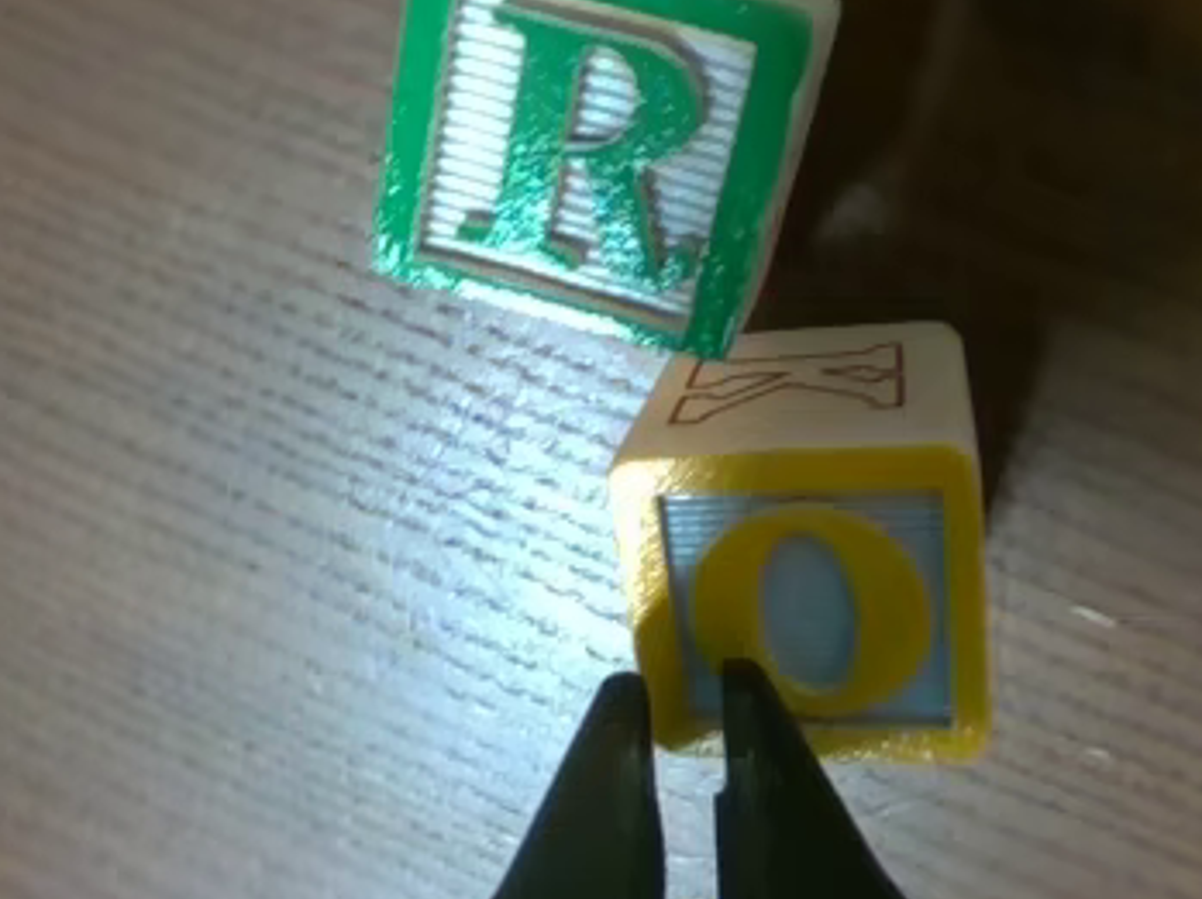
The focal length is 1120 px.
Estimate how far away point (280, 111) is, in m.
0.119
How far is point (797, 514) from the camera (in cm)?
9.0
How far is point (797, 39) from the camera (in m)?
0.078
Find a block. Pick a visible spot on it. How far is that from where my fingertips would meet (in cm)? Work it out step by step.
Where the fingertips would meet: at (655, 763), depth ≈ 9.5 cm
Block: at (611, 60), depth ≈ 8.1 cm
Forward = object depth − fingertip depth = 8.1 − 9.5 = -1.4 cm
Right of the fingertips ≈ -0.3 cm
Down from the fingertips ≈ -5.6 cm
Distance = √(forward² + right² + down²) = √((-1.4)² + (-0.3)² + (-5.6)²) = 5.8 cm
